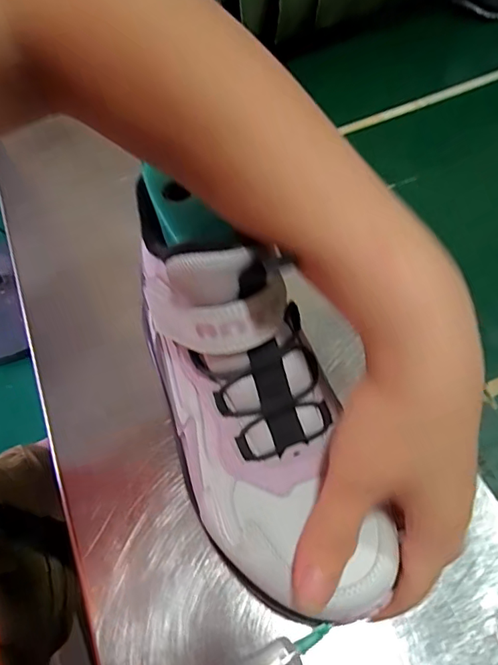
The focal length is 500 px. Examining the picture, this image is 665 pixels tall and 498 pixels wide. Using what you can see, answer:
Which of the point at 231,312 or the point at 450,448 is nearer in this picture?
the point at 450,448

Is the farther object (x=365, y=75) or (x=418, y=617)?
(x=365, y=75)

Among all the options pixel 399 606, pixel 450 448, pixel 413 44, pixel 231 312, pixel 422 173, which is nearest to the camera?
pixel 450 448

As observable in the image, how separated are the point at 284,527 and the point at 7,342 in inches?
54.33

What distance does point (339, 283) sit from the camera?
177 mm

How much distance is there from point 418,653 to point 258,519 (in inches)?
4.20

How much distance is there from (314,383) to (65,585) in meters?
0.394

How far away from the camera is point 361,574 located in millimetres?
219

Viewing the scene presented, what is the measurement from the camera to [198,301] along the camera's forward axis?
0.708ft

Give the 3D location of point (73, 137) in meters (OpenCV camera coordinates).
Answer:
(-0.185, -0.205, 0.521)

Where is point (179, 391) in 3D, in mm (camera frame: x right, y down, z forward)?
(-39, 32, 273)

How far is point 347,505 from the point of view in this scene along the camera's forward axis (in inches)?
7.84

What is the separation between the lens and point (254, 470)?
0.240 m

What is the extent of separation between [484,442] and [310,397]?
17.3cm

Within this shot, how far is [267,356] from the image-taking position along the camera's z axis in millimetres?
232

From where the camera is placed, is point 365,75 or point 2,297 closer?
point 365,75

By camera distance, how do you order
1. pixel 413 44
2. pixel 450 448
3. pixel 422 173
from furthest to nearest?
pixel 413 44 > pixel 422 173 > pixel 450 448

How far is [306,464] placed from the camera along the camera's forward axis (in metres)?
0.238

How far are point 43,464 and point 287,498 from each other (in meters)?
0.375

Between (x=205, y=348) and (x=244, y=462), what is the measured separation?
6.1 cm

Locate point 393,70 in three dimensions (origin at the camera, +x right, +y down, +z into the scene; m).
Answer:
(0.194, -0.351, 0.665)

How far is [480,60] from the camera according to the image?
0.700 m

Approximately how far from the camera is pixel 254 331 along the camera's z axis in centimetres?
21.9
